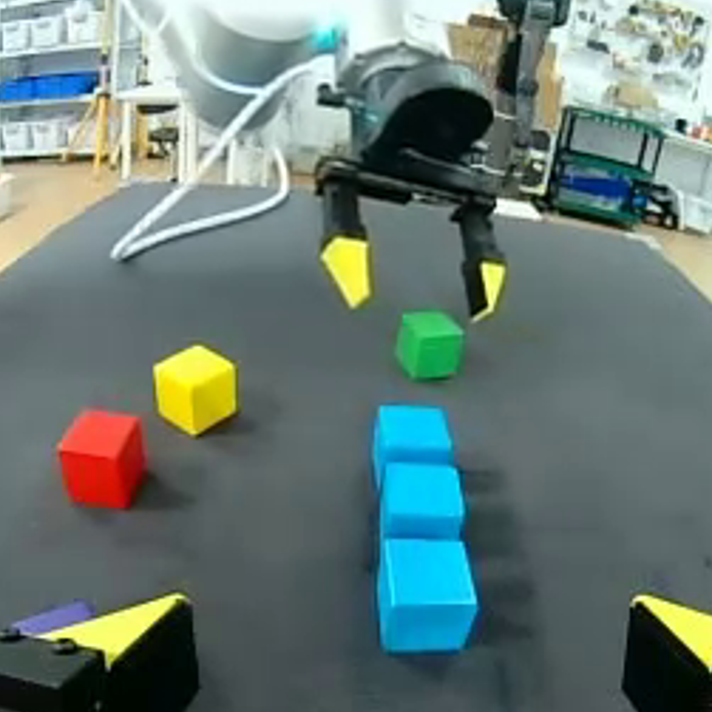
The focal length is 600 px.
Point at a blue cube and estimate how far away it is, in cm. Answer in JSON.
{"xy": [424, 580], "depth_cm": 19.7}
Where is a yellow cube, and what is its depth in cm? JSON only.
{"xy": [197, 381], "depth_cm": 27.3}
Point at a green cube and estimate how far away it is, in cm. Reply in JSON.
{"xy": [429, 344], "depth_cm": 35.4}
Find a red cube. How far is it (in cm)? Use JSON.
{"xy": [103, 446], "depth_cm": 22.2}
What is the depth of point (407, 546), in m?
0.209
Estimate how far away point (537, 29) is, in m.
2.139
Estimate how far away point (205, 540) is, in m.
0.231
